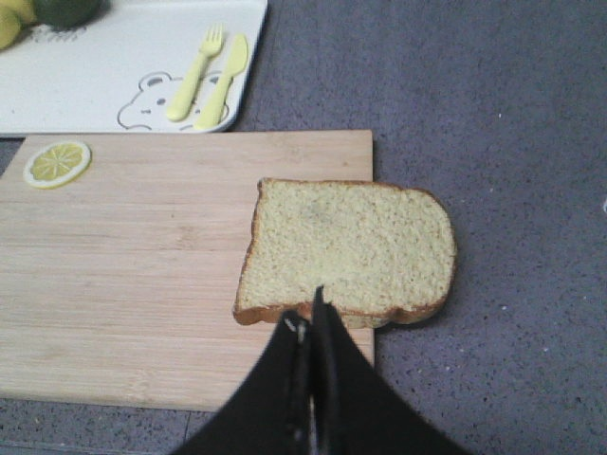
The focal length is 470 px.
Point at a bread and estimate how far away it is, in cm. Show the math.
Location: (367, 241)
Edge pixels: (247, 251), (454, 257)
Size in the image = √((454 − 247)² + (257 − 251)²) = 207 px
Physical size ≈ 13.8 cm
Distance from the camera = focal length × physical size / size in the image = 470 × 13.8 / 207 = 31.3 cm
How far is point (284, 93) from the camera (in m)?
0.477
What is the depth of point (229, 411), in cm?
7.2
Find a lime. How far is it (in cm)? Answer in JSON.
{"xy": [66, 18], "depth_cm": 57.2}
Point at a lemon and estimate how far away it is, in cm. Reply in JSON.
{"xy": [58, 163], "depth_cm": 41.7}
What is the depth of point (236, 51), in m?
0.520
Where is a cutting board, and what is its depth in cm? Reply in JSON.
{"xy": [120, 264], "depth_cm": 34.8}
